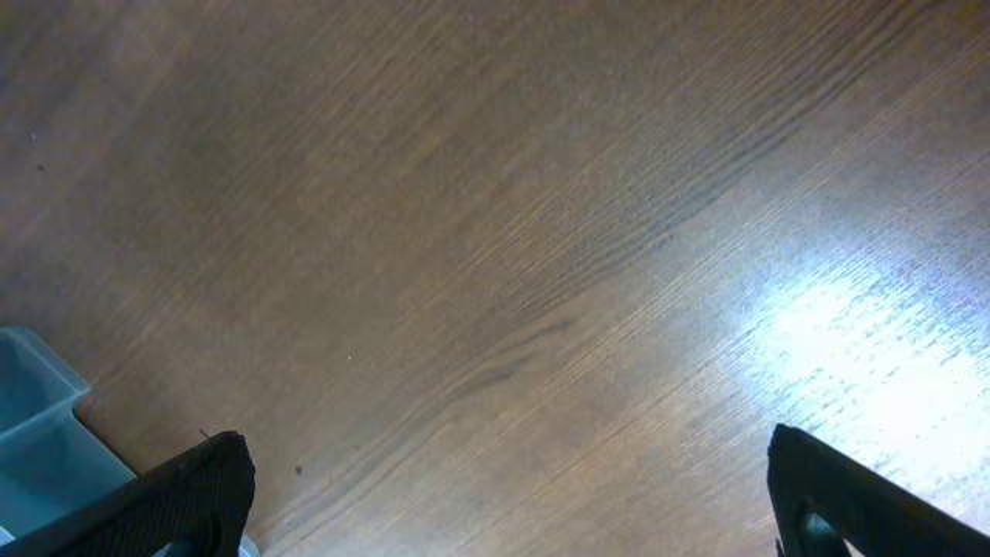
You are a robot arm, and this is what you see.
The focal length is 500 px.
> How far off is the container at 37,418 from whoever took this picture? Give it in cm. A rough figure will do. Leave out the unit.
33
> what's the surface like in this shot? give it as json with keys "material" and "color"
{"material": "wood or wood-look", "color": "brown"}
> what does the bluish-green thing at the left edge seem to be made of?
plastic, by the look of it
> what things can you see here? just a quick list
a teal tray or bin, two black gripper fingers, a wooden surface
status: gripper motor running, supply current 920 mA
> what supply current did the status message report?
920 mA
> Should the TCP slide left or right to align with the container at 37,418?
left
